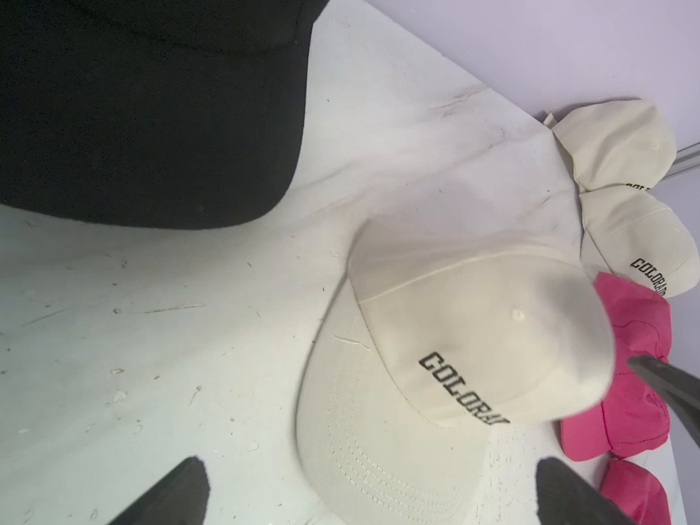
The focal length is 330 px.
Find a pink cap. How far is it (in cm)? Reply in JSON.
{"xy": [625, 426], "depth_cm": 36.4}
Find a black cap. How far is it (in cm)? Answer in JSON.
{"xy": [114, 110], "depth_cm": 13.8}
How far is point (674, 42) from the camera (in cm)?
39.2
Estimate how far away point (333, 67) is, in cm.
26.5
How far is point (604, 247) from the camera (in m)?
0.484
